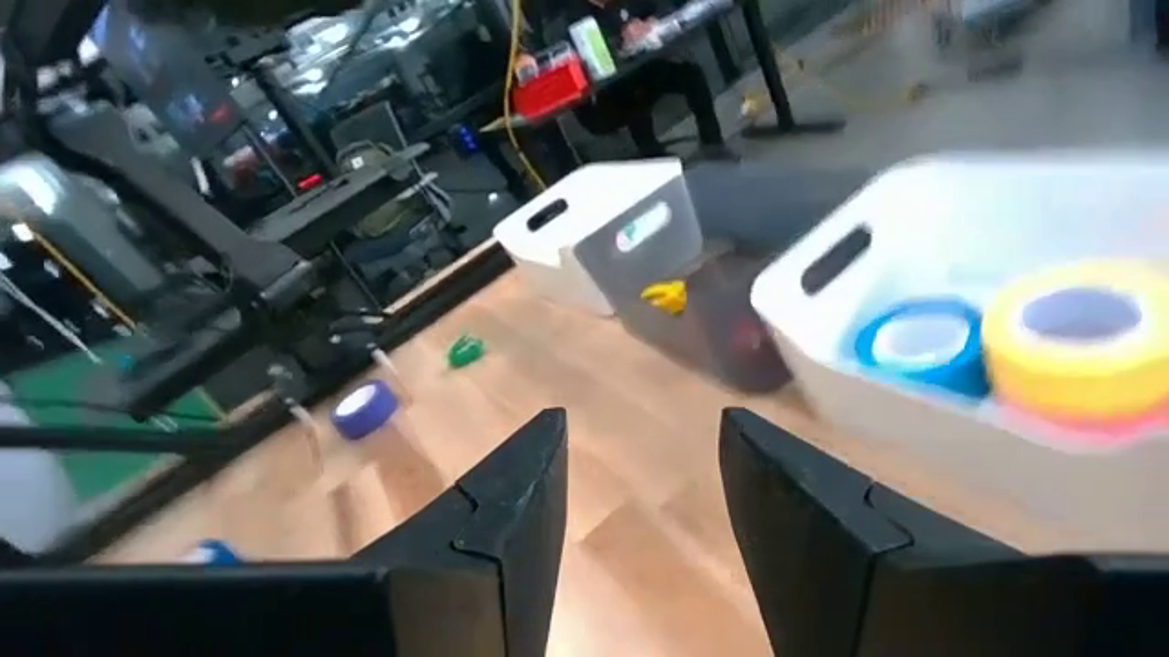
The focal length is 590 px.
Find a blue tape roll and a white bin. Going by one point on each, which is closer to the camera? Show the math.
Blue tape roll: at (362, 411), depth ≈ 55.2 cm
White bin: at (607, 230), depth ≈ 48.2 cm
Depths: 48.2 < 55.2
Closer: white bin
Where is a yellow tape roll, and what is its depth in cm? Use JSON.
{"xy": [1078, 320], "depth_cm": 21.7}
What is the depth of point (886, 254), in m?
0.33
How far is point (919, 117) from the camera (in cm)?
267.6
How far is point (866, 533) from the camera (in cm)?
6.1
